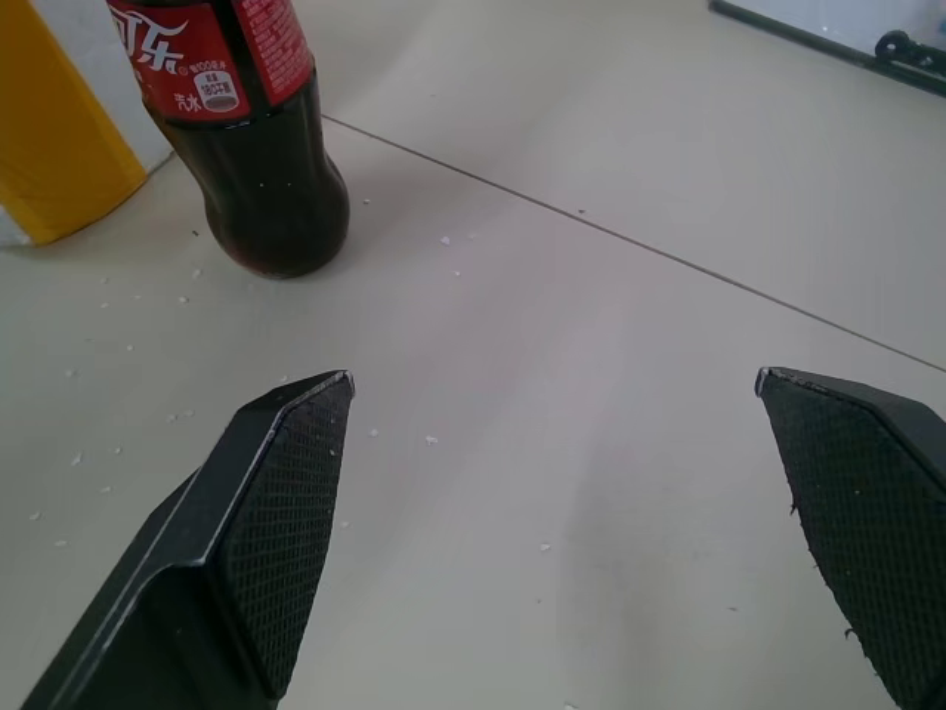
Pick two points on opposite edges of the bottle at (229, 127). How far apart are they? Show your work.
Actual size ≈ 4.8 cm
Edges: (175, 148), (317, 96)
Size in pixels = √((317 − 175)² + (148 − 96)²) = 151 px
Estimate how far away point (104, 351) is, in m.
0.214
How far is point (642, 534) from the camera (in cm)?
18.1
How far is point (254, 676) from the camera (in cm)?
6.5
